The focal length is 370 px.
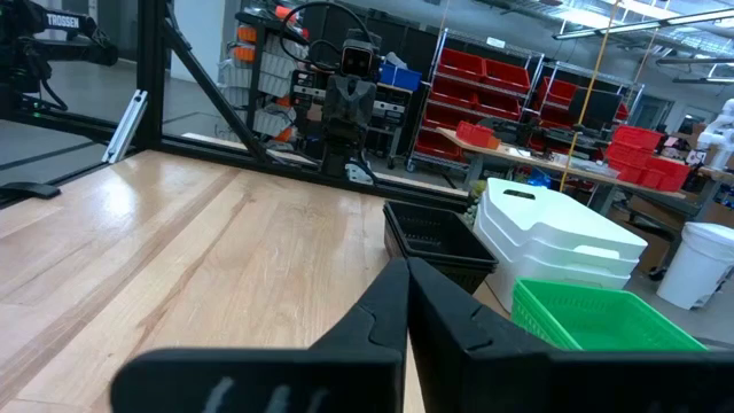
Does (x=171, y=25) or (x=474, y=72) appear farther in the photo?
(x=474, y=72)

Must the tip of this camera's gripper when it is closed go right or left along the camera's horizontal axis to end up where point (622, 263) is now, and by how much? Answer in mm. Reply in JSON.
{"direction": "right", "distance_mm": 263}

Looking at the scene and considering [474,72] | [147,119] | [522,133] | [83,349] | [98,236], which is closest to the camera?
[83,349]

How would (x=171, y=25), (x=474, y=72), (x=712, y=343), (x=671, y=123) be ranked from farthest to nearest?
1. (x=671, y=123)
2. (x=474, y=72)
3. (x=712, y=343)
4. (x=171, y=25)

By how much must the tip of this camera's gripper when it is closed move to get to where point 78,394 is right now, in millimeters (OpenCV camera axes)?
(-192, 97, 123)

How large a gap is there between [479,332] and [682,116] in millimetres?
5626

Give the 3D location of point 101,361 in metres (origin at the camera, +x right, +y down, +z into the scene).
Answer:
(-0.185, 0.106, 0.257)

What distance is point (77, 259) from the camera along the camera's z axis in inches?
13.77

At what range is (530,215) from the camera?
18.00 inches

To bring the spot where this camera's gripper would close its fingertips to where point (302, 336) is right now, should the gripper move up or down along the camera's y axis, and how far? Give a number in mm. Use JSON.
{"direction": "down", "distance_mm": 93}

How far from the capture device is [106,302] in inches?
12.16

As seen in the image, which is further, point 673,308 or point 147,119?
point 673,308

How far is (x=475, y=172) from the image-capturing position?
2754mm

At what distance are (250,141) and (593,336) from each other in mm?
607

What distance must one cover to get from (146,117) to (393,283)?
28.35 inches

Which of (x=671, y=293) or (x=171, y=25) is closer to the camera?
(x=171, y=25)

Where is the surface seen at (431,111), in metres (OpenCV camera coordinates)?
(0.643, -0.981, 3.755)

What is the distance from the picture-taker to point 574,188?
10.045ft

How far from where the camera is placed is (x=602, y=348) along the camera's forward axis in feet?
1.292

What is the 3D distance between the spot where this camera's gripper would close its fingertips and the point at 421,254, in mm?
294

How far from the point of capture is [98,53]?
791 millimetres

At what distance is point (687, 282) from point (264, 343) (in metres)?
3.235

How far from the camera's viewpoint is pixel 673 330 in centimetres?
35.5

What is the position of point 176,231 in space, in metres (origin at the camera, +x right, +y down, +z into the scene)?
(-0.227, 0.026, 0.440)

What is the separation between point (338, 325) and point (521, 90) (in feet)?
13.329

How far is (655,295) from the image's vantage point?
2689mm

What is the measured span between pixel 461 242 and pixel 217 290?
30.6 cm
